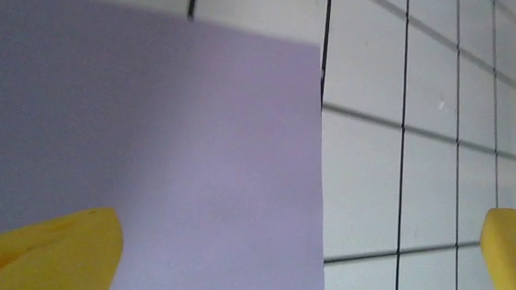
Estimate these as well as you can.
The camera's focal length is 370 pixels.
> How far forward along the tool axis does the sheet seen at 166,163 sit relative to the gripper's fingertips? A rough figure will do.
7 cm
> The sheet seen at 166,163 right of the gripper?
nope
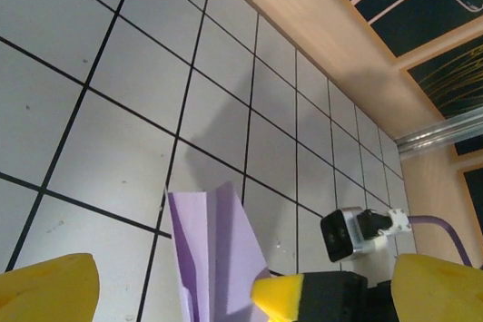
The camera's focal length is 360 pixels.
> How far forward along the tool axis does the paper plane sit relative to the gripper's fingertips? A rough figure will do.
13 cm
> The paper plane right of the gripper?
nope
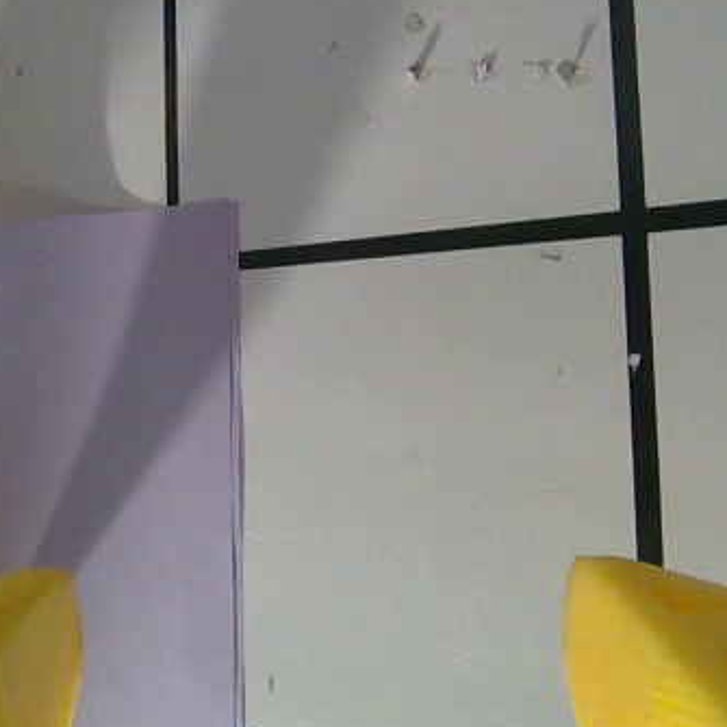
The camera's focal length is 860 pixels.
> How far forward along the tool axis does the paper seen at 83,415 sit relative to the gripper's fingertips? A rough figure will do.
11 cm
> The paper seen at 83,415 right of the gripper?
nope
